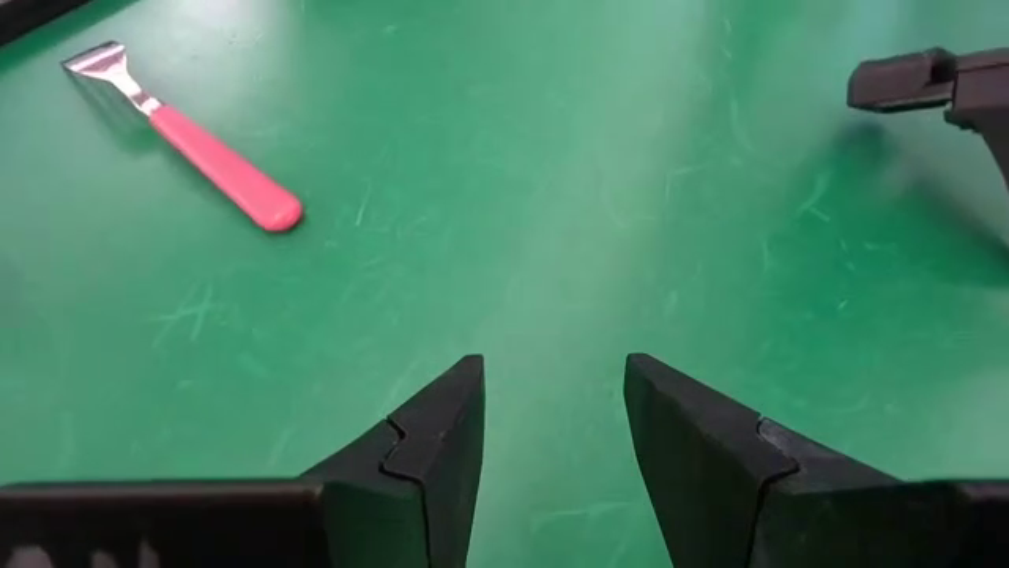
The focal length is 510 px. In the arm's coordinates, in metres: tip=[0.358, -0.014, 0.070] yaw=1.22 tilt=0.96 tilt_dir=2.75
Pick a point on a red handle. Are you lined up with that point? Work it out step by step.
Red handle: at (264, 199)
Going straight down, the gripper lands at: (531, 473)
Error right in the picture ≈ -0.115 m
Error up in the picture ≈ 0.114 m
Picture right, in the arm's axes = (cos(yaw), sin(yaw)) = (cos(1.22), sin(1.22)) = (0.344, 0.939)
Picture up, in the arm's axes = (-sin(yaw), cos(yaw)) = (-0.939, 0.344)
Move = error right × picture right + error up × picture up = -0.115 × (0.344, 0.939) + 0.114 × (-0.939, 0.344) = (-0.147, -0.069) m
New position = tip + move = (0.358, -0.014) + (-0.147, -0.069) = (0.211, -0.083) m
Length of the move = √((-0.147)² + (-0.069)²) = 0.162 m
Lined up (within 0.02 m)? 0.162 ≥ 0.02, so no
